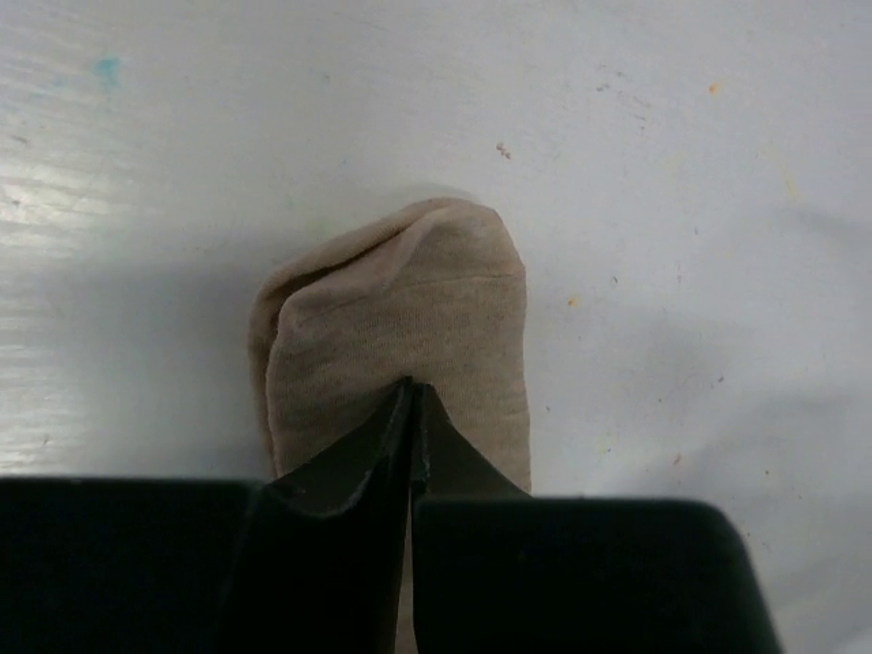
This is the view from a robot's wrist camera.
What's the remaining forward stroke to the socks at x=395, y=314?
0.014 m from the fingertips.
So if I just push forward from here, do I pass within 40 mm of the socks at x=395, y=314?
yes
